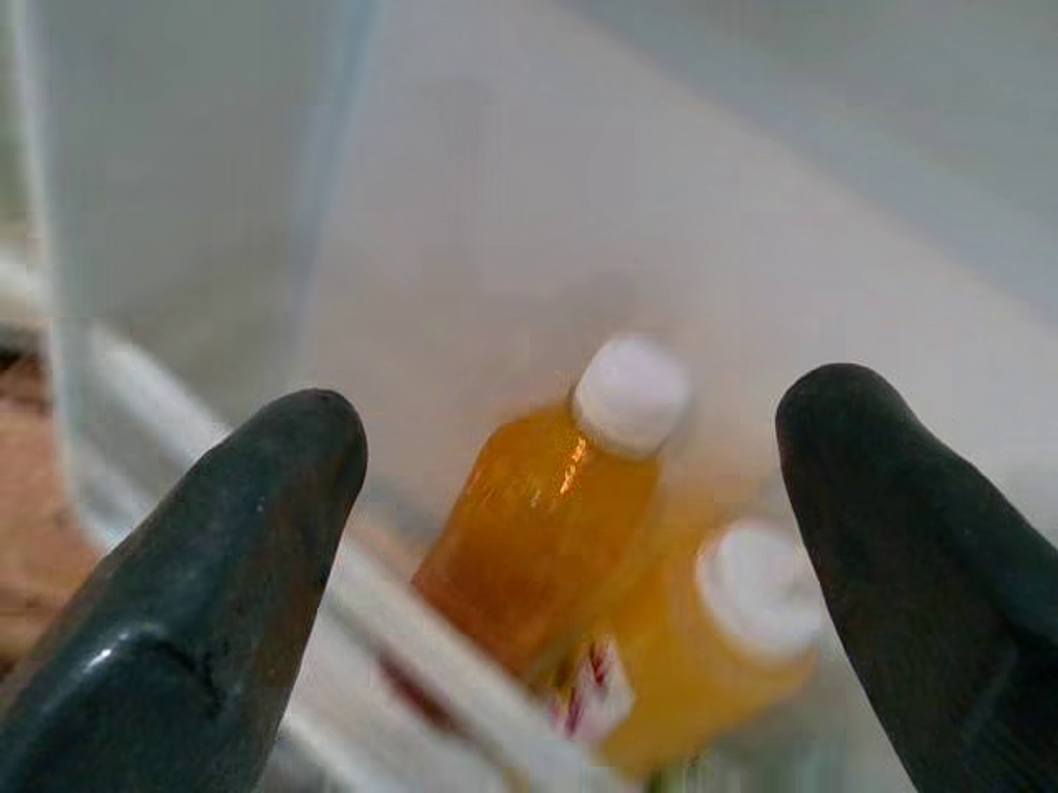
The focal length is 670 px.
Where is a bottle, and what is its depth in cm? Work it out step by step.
Location: (534, 546)
Edge pixels: (483, 449), (640, 541)
Apparent size = √((640 - 483)² + (541 - 449)²) = 182 px
Real size ≈ 5.4 cm
Distance from the camera = focal length × real size / apparent size = 670 × 5.4 / 182 = 19.9 cm
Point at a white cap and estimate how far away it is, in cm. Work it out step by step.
Location: (633, 389)
Edge pixels: (600, 442), (663, 347)
Apparent size = √((663 - 600)² + (442 - 347)²) = 114 px
Real size ≈ 3.0 cm
Distance from the camera = focal length × real size / apparent size = 670 × 3.0 / 114 = 17.6 cm
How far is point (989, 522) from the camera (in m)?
0.064
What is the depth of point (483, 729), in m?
0.193
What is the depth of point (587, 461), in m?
0.184
